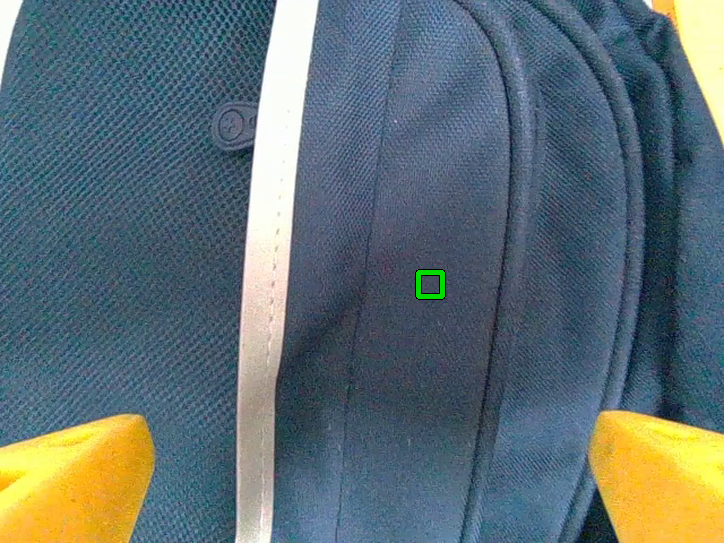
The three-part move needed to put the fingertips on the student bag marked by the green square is 0.6 inches right, 0.8 inches up and 1.2 inches forward.
